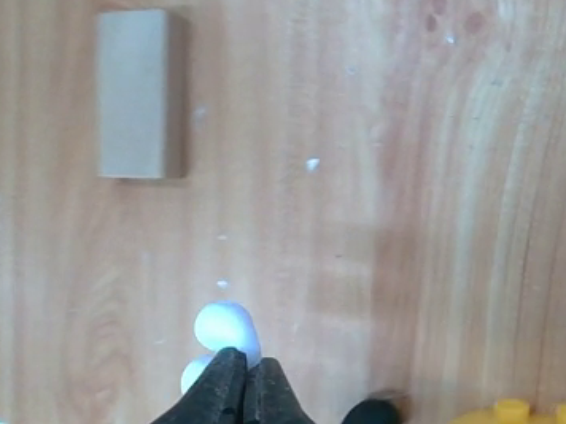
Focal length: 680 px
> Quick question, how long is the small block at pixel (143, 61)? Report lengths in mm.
50 mm
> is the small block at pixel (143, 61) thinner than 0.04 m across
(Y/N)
Y
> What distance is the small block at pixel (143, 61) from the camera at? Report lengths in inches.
8.0 in
